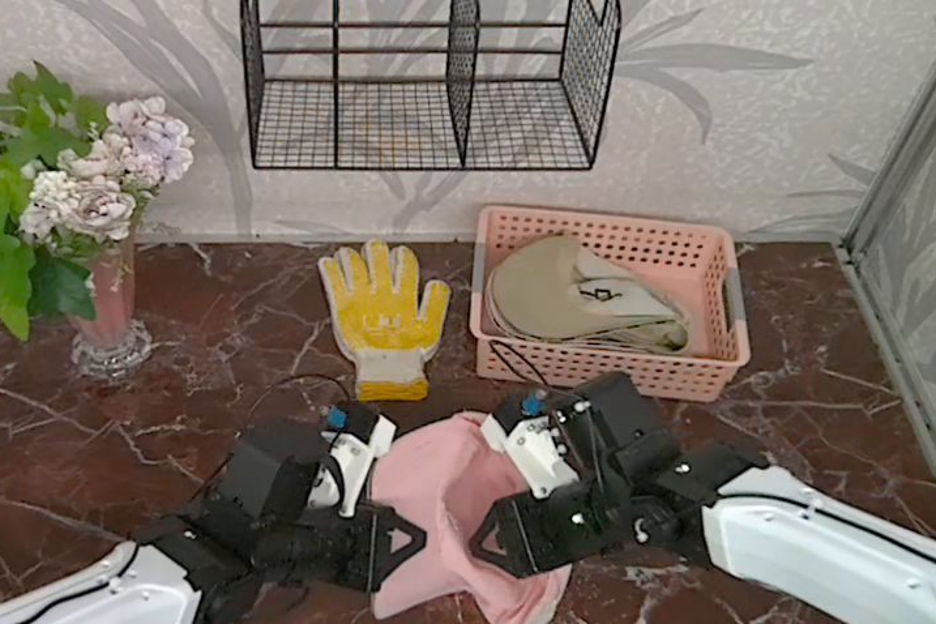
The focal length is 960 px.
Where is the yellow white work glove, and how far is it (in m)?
(381, 323), 1.139 m
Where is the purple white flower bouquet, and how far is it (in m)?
(71, 179), 0.852 m
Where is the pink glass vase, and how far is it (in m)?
(112, 346), 1.086 m
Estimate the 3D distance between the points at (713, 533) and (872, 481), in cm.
51.1
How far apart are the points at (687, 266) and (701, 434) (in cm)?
22.3
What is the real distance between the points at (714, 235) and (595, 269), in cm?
14.2
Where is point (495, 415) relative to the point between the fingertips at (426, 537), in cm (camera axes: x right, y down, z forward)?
5.9, -10.7, -0.9
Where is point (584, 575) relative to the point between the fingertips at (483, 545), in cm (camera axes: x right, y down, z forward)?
10.9, 4.8, 7.8
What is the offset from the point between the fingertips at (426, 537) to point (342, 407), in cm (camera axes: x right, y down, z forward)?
-7.2, -11.7, -5.2
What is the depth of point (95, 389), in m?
1.086
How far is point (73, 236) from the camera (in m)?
0.876
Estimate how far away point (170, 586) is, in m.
0.598
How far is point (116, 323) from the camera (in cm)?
105.0
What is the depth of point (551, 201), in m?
1.234
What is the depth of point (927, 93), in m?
1.090
